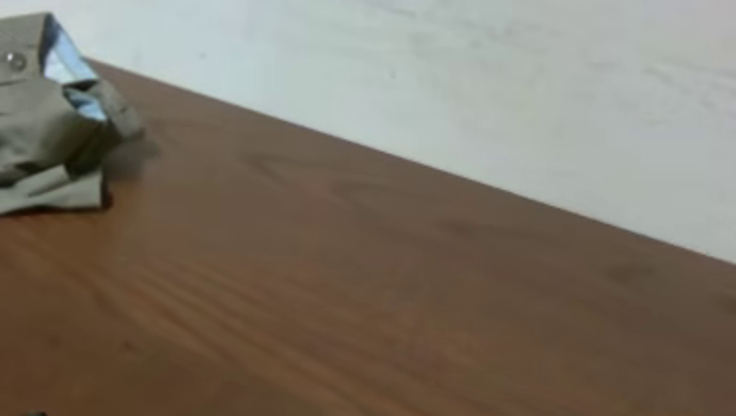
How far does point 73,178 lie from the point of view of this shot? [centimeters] 48.0 cm
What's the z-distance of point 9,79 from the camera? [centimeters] 52.3 cm
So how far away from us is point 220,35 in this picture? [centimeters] 69.9 cm
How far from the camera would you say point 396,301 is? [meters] 0.439 m
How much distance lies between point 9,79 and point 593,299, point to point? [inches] 19.1 in
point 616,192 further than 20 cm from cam Yep
